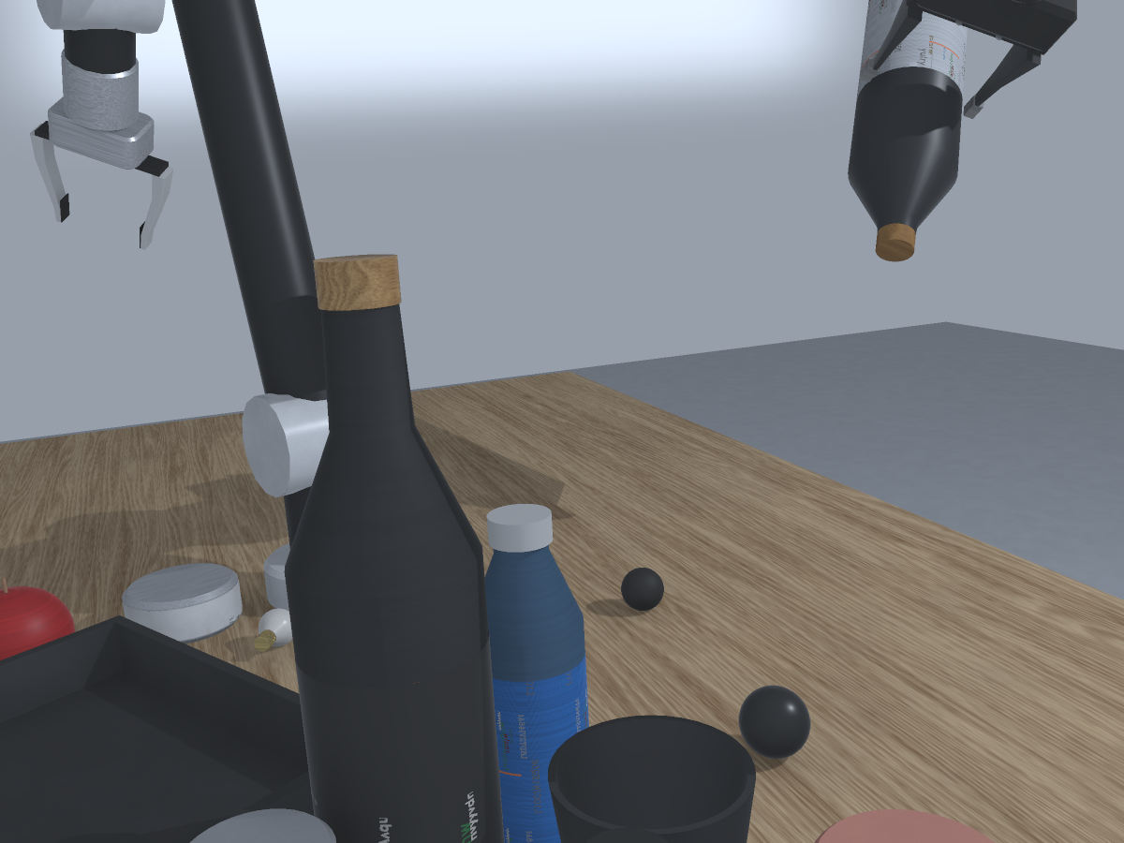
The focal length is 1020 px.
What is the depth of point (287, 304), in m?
0.777
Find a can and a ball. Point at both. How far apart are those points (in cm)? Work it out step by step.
Can: pixel (185, 600), depth ≈ 75.3 cm
Ball: pixel (775, 721), depth ≈ 55.7 cm
Gap across the image ≈ 39.6 cm
Depth gap = 75.3 − 55.7 = 19.6 cm
Total distance = √(gap across the image² + depth gap²) = √(39.6² + 19.6²) = 44.2 cm
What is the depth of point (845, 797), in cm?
53.7
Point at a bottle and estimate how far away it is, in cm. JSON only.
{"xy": [531, 666], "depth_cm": 45.9}
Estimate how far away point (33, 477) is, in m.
1.239
